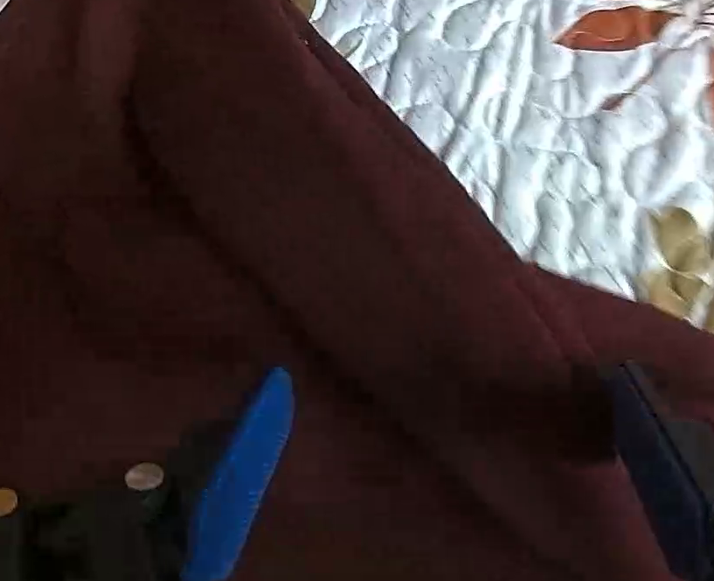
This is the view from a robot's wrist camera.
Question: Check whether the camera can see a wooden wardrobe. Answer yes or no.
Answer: No

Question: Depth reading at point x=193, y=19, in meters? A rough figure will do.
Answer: 0.17 m

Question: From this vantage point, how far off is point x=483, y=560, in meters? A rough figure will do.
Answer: 0.14 m

